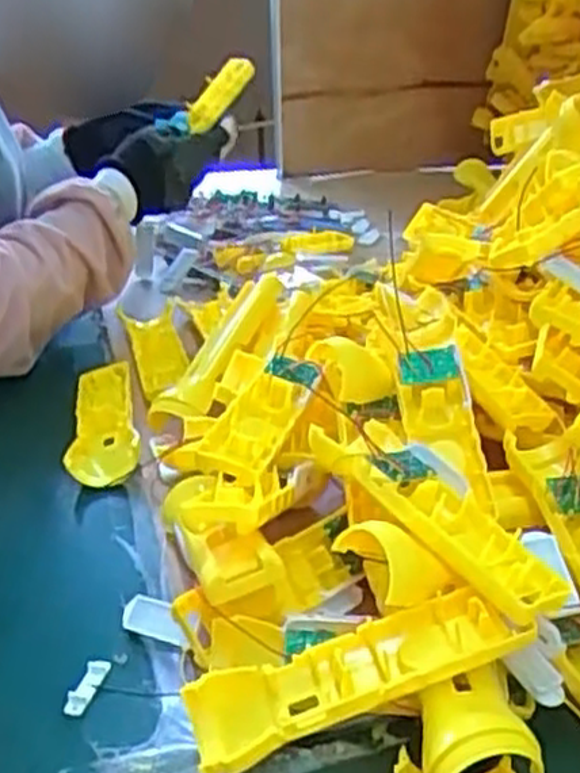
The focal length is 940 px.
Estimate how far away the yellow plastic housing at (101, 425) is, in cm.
71.5
